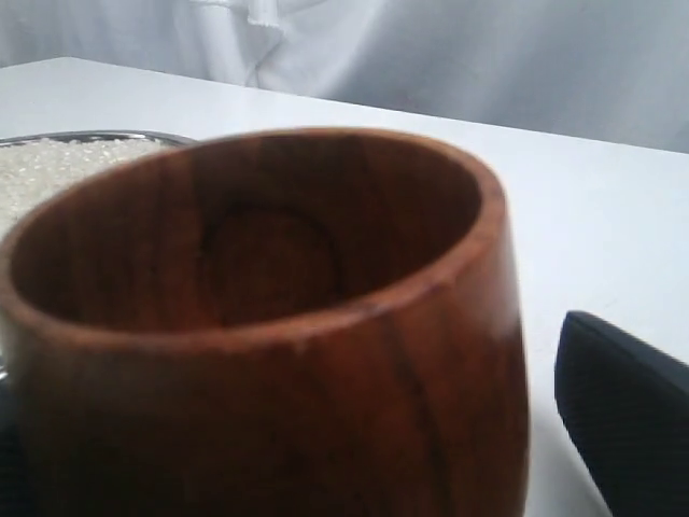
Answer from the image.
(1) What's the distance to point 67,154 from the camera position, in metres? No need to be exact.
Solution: It's about 0.25 m away.
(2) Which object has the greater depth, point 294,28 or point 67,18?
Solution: point 67,18
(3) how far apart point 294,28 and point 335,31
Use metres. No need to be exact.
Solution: The distance is about 0.09 m.
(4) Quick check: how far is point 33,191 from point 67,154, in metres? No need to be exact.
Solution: They're about 0.04 m apart.
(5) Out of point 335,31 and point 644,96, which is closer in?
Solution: Point 644,96 is nearer.
